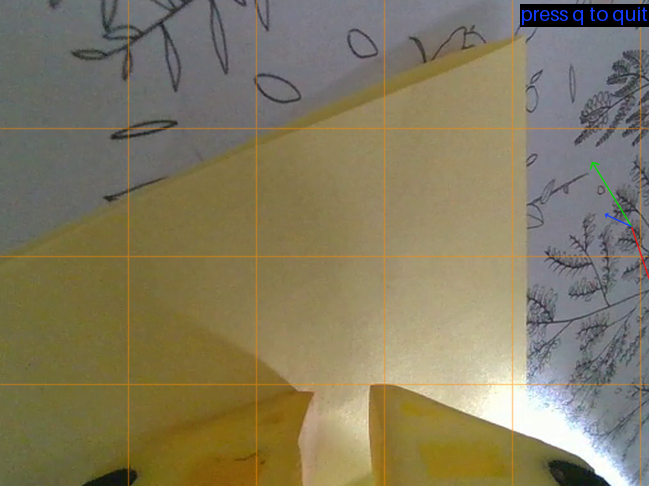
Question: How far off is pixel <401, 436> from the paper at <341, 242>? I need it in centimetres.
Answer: 3.1

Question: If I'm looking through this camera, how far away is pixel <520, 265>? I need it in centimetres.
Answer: 11.7

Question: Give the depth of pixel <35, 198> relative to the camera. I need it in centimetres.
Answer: 5.7

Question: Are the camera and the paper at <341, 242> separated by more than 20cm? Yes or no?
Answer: no

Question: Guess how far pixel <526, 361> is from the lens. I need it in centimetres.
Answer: 13.4

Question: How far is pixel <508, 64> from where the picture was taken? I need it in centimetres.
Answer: 9.2

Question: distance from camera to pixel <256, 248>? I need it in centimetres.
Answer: 7.4

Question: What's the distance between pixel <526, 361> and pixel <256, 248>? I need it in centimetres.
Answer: 9.4

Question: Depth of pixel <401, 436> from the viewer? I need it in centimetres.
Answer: 7.1

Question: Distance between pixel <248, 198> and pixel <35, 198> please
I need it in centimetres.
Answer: 2.6

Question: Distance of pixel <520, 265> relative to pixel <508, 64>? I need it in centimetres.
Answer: 4.7

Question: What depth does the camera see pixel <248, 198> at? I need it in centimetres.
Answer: 7.1

